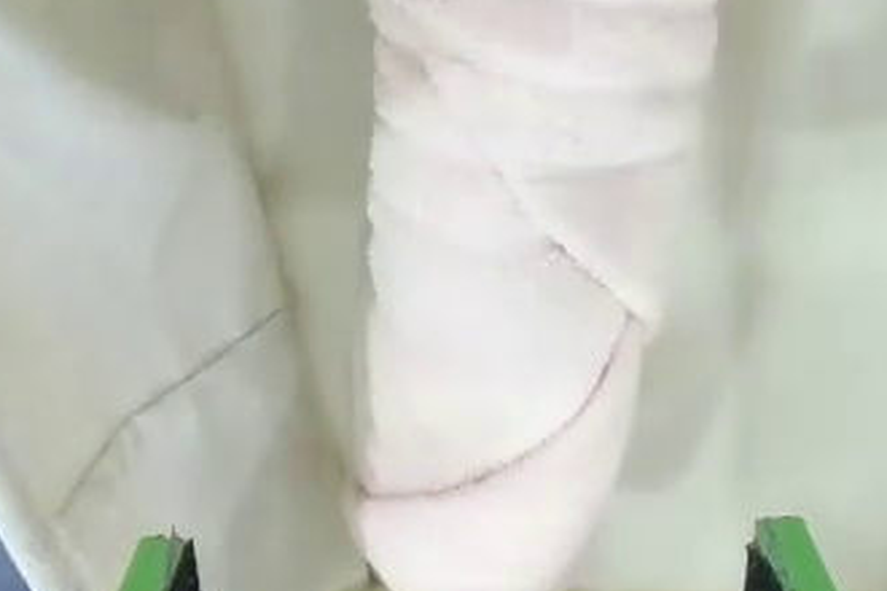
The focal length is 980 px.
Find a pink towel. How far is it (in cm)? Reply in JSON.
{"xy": [525, 213], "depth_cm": 20.0}
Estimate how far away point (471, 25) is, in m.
0.180
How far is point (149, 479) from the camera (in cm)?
23.6
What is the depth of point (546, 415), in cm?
22.8
